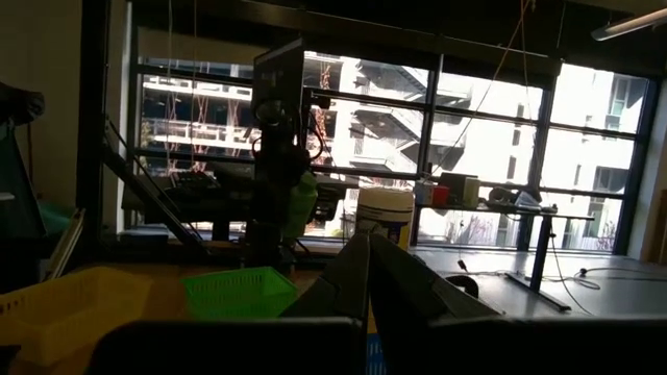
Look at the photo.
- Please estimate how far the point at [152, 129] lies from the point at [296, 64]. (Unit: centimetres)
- Around 269.1 cm.
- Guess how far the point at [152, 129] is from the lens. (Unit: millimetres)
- Approximately 3261 mm.
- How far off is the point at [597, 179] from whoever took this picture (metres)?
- That's 3.988 m.
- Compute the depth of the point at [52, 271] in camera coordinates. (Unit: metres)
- It's 0.580 m away.
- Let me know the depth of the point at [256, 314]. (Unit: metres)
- Roughly 0.498 m.
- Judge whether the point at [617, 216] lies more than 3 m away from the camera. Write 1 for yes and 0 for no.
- 1
